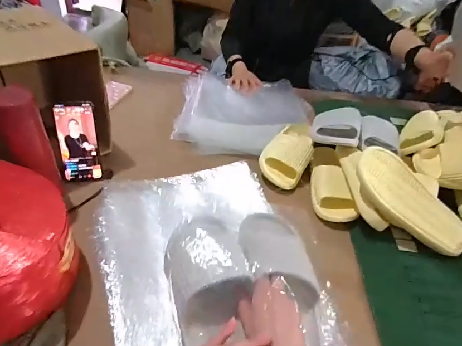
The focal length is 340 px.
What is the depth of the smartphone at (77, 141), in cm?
69.9
